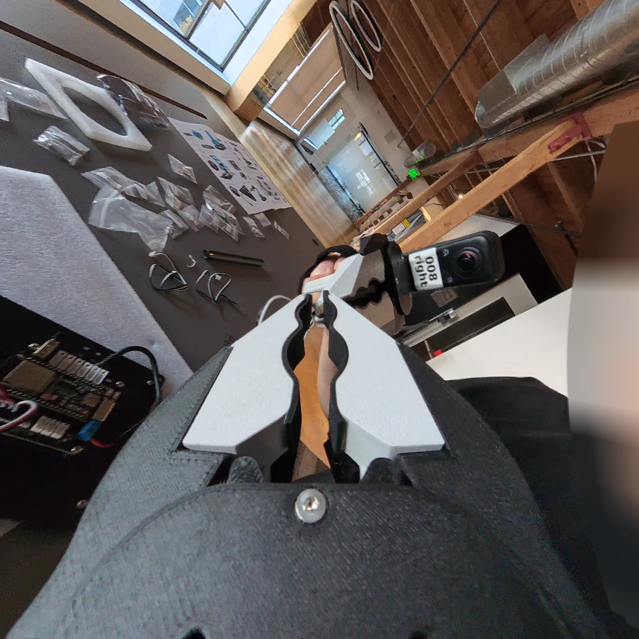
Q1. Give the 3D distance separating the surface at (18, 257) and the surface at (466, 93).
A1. 556.1 cm.

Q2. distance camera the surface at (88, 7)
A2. 292.5 cm.

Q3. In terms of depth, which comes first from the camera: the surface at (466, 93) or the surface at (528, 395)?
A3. The surface at (528, 395).

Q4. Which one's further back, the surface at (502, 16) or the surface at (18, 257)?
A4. The surface at (502, 16).

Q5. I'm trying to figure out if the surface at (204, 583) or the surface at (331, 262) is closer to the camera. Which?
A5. The surface at (204, 583).

